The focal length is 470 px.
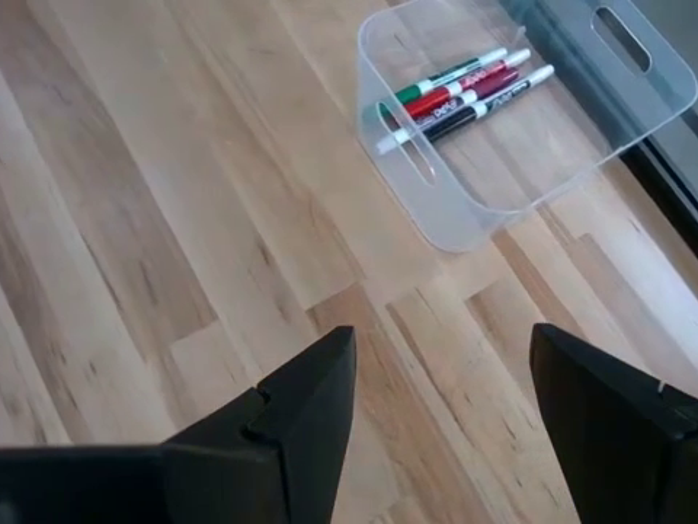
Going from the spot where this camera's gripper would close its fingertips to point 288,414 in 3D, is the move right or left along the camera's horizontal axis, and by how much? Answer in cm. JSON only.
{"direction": "left", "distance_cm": 3.2}

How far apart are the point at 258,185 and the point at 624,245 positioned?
26.4cm

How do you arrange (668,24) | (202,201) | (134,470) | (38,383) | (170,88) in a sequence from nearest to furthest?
(134,470)
(38,383)
(202,201)
(170,88)
(668,24)

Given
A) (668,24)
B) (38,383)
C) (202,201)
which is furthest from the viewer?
(668,24)

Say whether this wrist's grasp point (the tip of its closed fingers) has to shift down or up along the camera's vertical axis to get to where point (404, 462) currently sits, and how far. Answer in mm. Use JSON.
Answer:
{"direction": "down", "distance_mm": 94}

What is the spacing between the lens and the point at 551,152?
34.6cm

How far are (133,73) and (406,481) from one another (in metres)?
0.31

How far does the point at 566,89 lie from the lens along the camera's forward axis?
1.199 ft

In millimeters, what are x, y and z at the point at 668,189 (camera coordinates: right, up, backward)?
(241, 55, -328)

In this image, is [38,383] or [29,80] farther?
[29,80]

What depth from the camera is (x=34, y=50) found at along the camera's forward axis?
12.87 inches

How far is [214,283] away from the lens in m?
0.29

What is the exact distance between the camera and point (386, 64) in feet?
1.17

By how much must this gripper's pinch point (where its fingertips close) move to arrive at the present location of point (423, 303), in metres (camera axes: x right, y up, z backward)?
(0.024, -0.008, -0.189)

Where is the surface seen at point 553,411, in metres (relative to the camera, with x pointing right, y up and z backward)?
(0.040, -0.030, -0.089)

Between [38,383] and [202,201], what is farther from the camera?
[202,201]

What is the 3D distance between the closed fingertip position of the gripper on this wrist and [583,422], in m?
0.04

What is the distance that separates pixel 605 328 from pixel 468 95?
192 mm

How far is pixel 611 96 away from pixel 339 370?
355 mm

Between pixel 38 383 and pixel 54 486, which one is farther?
pixel 38 383

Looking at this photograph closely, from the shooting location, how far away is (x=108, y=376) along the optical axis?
26.5 centimetres

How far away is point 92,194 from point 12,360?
9.9 centimetres

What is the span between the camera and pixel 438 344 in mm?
288

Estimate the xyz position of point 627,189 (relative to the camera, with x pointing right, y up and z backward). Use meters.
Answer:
(0.217, 0.056, -0.343)

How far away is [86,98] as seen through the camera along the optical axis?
319 mm

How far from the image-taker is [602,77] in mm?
340
